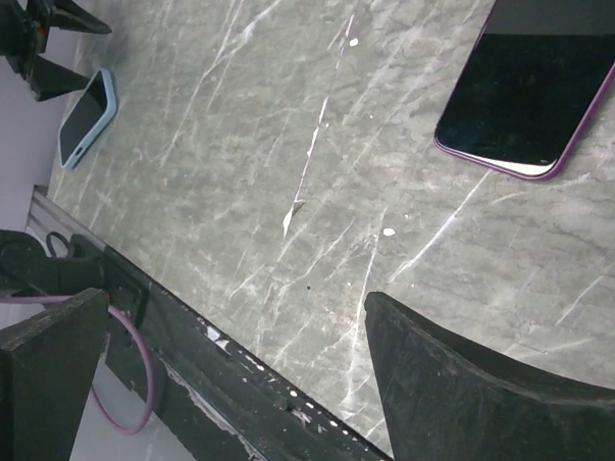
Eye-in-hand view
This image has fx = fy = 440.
Question: What's the sideways correction so the jaws line up with the purple-rimmed phone near (550, 82) (m)? Positive means right.
Answer: 0.16

Question: Along the approach direction, how far is the purple-rimmed phone near (550, 82) past the fingertips (m)?
Answer: 0.13

